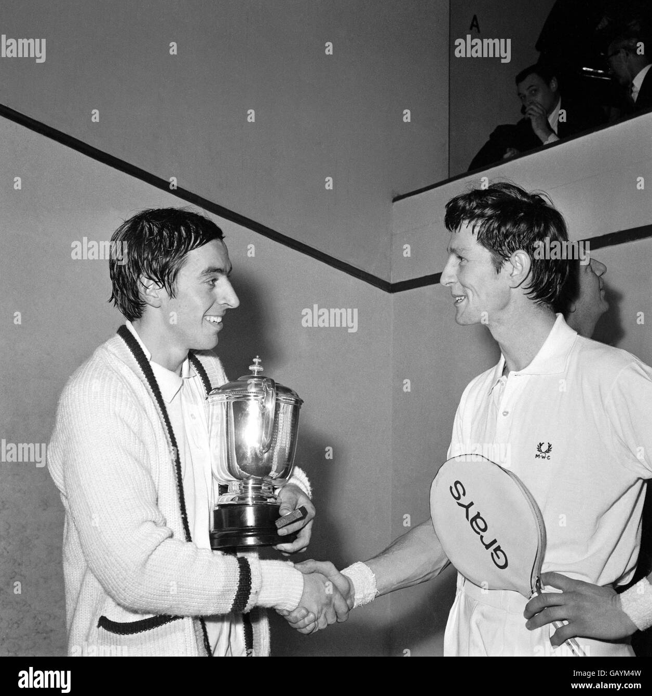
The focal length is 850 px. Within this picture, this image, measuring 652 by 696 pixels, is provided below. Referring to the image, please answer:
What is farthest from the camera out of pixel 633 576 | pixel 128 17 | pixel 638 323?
pixel 128 17

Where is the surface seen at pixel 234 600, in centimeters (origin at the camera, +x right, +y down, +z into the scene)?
(-19, 53, 178)

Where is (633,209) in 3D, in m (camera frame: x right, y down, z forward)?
(1.14, -0.51, 3.13)

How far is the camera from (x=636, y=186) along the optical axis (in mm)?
3115

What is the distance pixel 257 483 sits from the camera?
80.5 inches

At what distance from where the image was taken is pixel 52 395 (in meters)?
3.46

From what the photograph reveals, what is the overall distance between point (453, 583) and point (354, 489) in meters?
0.69

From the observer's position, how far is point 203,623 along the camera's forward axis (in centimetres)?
189

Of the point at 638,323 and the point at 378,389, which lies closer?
the point at 638,323

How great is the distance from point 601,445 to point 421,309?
8.05 ft

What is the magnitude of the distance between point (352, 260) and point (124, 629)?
2.84m

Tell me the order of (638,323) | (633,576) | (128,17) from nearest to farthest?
1. (633,576)
2. (638,323)
3. (128,17)

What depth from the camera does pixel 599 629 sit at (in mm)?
1718

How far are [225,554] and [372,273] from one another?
8.67ft

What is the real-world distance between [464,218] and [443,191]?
6.52 feet

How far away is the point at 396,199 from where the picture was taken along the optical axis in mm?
4494

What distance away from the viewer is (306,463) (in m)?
4.07

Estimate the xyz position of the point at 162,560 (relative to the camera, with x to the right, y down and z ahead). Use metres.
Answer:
(-0.33, 0.43, 1.71)

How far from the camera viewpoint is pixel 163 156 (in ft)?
12.5

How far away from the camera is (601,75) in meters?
3.92

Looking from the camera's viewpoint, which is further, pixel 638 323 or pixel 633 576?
pixel 638 323

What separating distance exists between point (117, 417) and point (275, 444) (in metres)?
0.44
